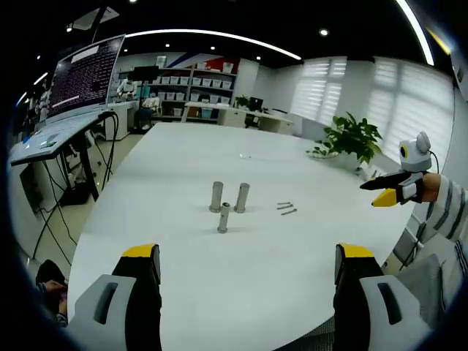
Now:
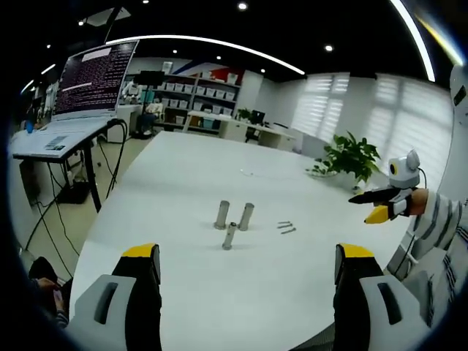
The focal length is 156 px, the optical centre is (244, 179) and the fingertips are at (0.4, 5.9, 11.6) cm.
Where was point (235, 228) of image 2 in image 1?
[229, 210]
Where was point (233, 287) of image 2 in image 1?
[228, 272]
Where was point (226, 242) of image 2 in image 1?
[221, 225]
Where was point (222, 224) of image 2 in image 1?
[217, 207]
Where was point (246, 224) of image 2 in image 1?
[242, 206]
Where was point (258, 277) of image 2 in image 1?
[255, 261]
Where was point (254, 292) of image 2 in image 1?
[250, 277]
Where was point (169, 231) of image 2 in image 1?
[164, 218]
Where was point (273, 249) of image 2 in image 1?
[271, 231]
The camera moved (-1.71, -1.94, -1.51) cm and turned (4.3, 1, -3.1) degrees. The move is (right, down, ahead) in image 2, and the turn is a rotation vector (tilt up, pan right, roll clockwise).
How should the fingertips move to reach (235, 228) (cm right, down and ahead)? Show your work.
Same point in image 1: (229, 210)
Lens distortion: small
With the camera's turn undone = (229, 210) rotated by (-4.3, -1, 3.1) degrees = (224, 221)
Parallax in x = 224 - 235 = -11 px
Pixels from centre = 224 - 244 = -20 px
Depth = (focal length * move right - pixels from centre * move ahead) / parallax = (156 * (-1.71) - (-20) * (-1.51)) / (-11) = (-266.76 - 30.2) / (-11) = -296.96 / (-11) = 27.0 cm
Right of the camera ≈ -1.6 cm
Down from the camera ≈ 8.9 cm
From the fingertips = (right, down, depth) - fingertips = (-1.6, 8.9, 27.0) - (0.4, 5.9, 11.6) = (-2.0, 3.0, 15.4) cm
Between the fingers? no
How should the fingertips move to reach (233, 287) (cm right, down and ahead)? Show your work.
Same point in image 1: (228, 272)
Lens distortion: too large to triangulate
Depth ≈ 20.8 cm
Right of the camera ≈ -1.8 cm
Down from the camera ≈ 17.5 cm
From the fingertips = (right, down, depth) - fingertips = (-1.8, 17.5, 20.8) - (0.4, 5.9, 11.6) = (-2.2, 11.6, 9.2) cm
Between the fingers? no
